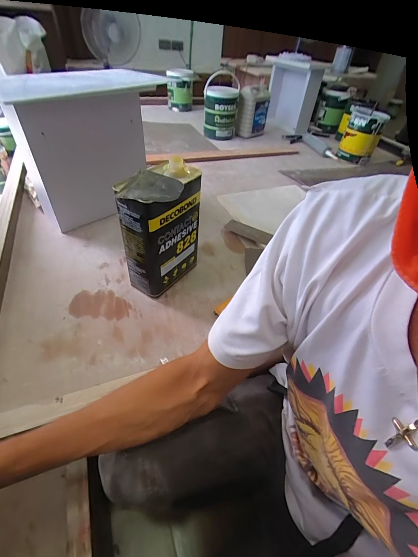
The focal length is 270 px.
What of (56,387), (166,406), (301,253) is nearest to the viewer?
(301,253)

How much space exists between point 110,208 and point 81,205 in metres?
0.132

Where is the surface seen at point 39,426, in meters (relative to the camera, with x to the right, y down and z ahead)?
(-0.235, 0.205, 0.372)

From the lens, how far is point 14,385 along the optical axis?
0.455m

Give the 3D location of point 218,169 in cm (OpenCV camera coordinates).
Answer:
(4.0, -47.1, 116.6)

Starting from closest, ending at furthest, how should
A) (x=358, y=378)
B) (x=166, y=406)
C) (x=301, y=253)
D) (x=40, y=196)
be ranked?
1. (x=358, y=378)
2. (x=301, y=253)
3. (x=166, y=406)
4. (x=40, y=196)

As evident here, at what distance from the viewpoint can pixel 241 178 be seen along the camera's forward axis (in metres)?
1.129

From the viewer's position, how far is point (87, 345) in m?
0.507

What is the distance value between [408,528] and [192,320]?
422 millimetres

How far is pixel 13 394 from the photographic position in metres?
0.447

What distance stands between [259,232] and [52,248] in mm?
571

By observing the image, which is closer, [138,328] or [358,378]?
[358,378]

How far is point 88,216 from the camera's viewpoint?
1.204m

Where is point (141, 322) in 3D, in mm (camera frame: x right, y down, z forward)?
(-139, 91, 554)

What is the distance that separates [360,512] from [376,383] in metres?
0.155

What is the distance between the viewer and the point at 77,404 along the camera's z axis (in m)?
0.397

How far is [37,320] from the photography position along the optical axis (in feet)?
1.782

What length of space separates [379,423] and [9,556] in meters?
0.788

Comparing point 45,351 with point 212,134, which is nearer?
point 45,351

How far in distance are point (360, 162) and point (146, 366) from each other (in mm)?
1521

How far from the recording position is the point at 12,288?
59.9 cm

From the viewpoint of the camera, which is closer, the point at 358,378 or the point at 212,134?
the point at 358,378

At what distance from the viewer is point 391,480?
0.194 meters
